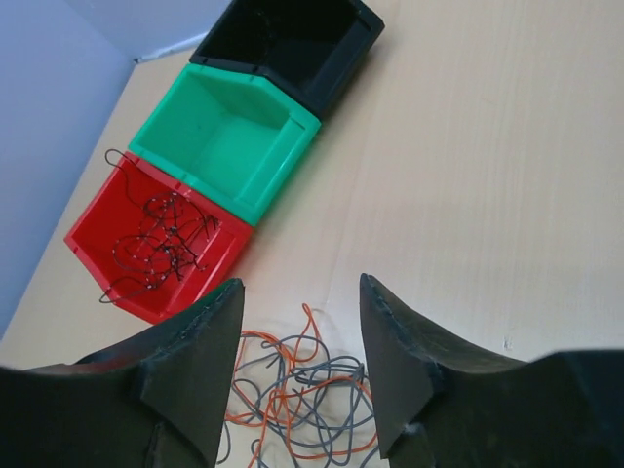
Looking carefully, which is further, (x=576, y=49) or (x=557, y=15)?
(x=557, y=15)

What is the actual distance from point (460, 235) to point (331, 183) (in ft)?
0.433

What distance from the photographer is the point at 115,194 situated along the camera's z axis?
42.4 cm

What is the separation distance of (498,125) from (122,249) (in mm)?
409

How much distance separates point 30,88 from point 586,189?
2.485 ft

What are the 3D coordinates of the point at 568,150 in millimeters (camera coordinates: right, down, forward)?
(183, -62, 273)

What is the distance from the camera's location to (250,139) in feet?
1.472

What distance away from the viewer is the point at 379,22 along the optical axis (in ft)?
1.233

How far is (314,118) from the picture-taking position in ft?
1.197

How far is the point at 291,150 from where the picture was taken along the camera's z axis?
0.362 m

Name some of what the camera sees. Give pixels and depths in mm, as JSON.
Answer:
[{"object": "red bin", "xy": [108, 268], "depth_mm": 382}, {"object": "green bin", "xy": [225, 136], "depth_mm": 473}]

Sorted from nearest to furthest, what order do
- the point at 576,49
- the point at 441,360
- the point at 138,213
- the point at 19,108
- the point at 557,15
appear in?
1. the point at 441,360
2. the point at 576,49
3. the point at 557,15
4. the point at 138,213
5. the point at 19,108

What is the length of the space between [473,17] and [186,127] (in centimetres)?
32.6

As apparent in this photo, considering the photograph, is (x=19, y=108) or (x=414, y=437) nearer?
(x=414, y=437)

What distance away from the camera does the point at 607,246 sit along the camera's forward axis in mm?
239

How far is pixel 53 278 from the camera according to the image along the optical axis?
0.548m

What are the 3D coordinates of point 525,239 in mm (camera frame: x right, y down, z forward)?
(146, 2, 264)

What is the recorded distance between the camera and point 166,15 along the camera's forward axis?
0.616 meters
